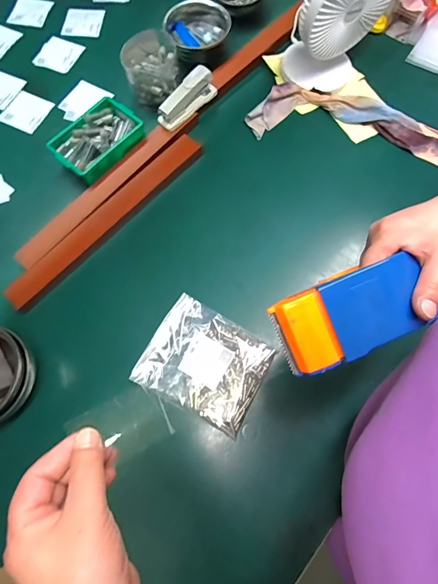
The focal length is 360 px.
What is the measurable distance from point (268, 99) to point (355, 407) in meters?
0.54

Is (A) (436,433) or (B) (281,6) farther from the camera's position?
(B) (281,6)

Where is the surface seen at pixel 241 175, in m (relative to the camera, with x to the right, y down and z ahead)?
(0.041, -0.215, 0.659)

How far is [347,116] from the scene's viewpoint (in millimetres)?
652

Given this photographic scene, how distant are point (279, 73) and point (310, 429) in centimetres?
64.1

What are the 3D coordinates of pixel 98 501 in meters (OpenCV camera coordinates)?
(-0.073, 0.128, 0.231)

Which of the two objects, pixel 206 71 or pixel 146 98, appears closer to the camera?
pixel 206 71

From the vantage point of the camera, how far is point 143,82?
2.084ft

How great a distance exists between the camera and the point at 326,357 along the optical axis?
274mm

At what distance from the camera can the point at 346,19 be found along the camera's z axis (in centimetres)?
56.3

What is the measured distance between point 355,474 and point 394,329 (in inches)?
4.28

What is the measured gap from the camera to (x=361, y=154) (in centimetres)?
64.8

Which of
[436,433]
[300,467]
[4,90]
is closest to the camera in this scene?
[436,433]

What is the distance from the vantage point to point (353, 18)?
567 millimetres

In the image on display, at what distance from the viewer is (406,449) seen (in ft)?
0.76

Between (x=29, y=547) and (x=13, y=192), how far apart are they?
0.60m

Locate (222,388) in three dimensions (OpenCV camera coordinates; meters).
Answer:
(0.005, 0.135, 0.516)

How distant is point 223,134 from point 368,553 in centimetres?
62.5

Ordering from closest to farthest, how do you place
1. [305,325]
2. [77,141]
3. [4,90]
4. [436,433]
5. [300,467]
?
[436,433]
[305,325]
[300,467]
[77,141]
[4,90]

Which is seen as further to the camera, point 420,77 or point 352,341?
point 420,77

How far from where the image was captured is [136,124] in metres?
0.62

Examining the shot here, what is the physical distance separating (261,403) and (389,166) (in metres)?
0.48

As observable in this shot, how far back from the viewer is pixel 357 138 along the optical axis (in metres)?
0.65
